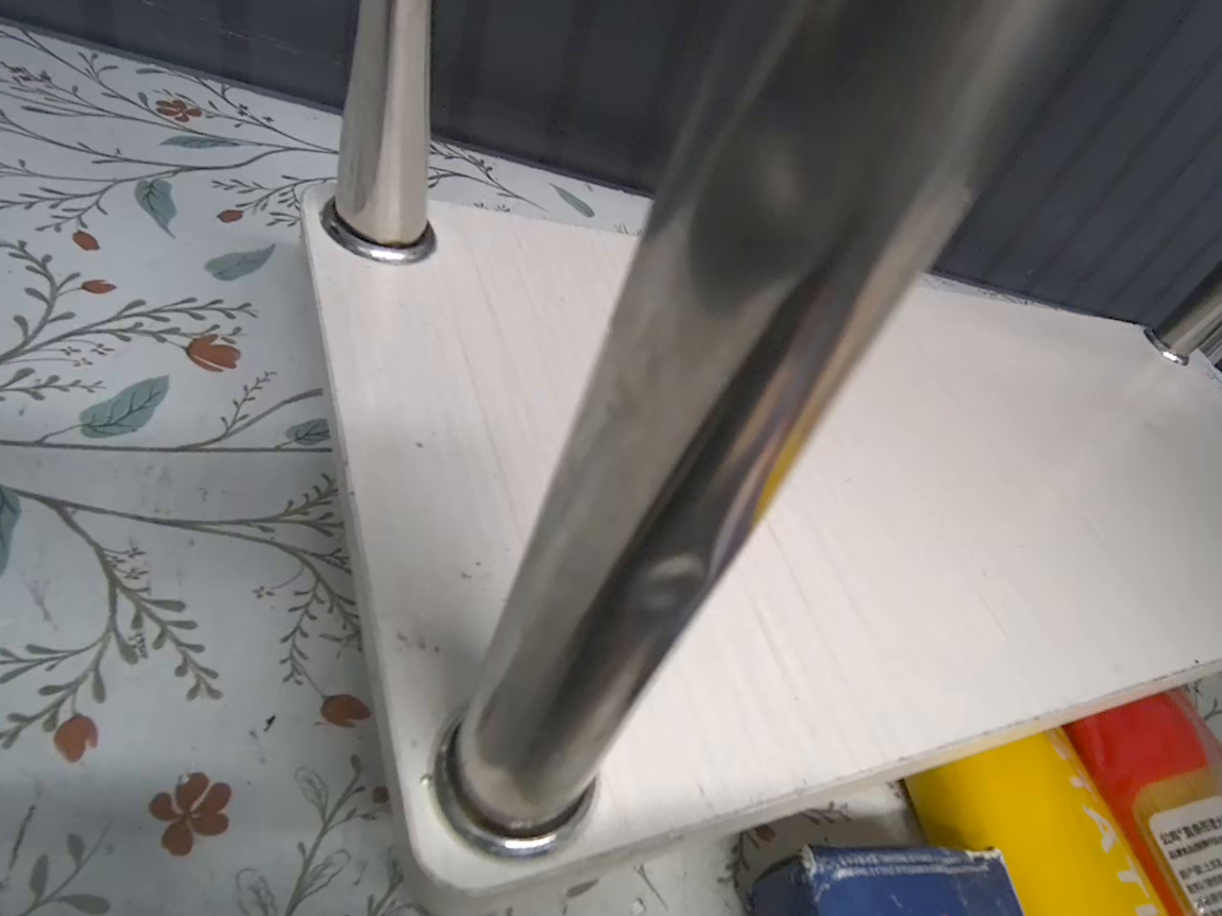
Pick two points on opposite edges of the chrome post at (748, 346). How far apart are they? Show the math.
Real span ≈ 2.1 cm
Opposite edges: (631, 269), (830, 400)
Span in pixels = √((830 - 631)² + (400 - 269)²) = 238 px
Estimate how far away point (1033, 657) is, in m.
0.214
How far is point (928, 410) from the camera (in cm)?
27.7
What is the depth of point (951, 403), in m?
0.288
